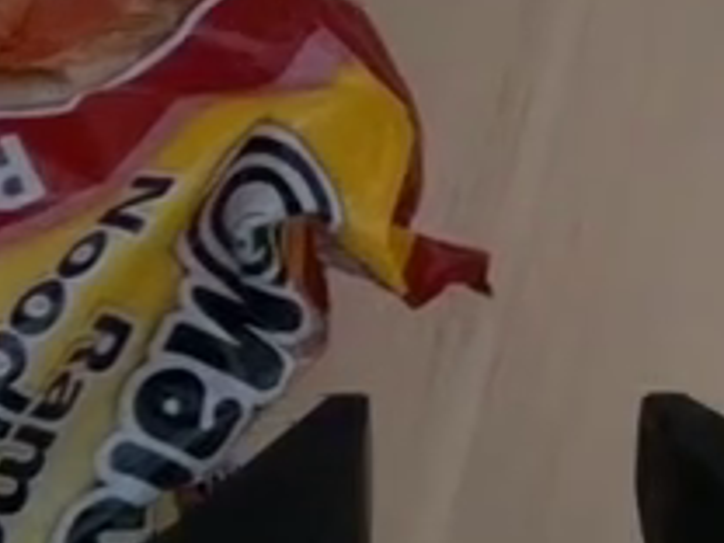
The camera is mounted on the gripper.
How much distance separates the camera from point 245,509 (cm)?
Point 245,509 lies at roughly 8 cm from the camera.
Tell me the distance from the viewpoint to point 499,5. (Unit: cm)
Point 499,5 has a depth from the camera of 21 cm.
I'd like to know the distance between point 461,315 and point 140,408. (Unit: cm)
The vector from point 461,315 to point 140,408 has a length of 8 cm.
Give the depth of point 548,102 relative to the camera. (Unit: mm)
The camera is separated from point 548,102 by 212 mm.
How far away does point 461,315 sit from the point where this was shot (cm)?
From the viewpoint of this photo, point 461,315 is 20 cm away.
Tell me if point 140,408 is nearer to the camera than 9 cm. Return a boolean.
False
